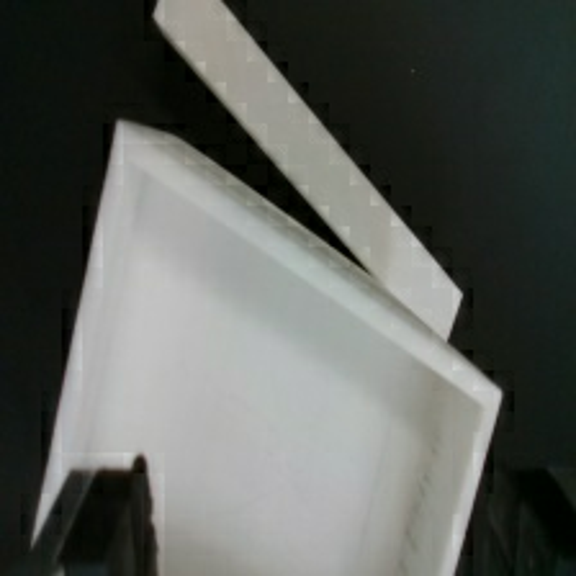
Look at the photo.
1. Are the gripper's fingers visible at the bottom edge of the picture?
Yes, on both sides.
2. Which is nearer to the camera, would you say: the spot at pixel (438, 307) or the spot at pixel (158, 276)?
The spot at pixel (158, 276).
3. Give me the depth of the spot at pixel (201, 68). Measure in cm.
19.0 cm.
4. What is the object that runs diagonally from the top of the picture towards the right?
It is a long, flat, pale strip with straight edges.
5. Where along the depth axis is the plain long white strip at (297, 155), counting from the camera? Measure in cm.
19.9 cm.
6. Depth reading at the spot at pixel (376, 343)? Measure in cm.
13.8 cm.
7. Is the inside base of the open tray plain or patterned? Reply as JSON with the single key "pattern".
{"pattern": "plain"}
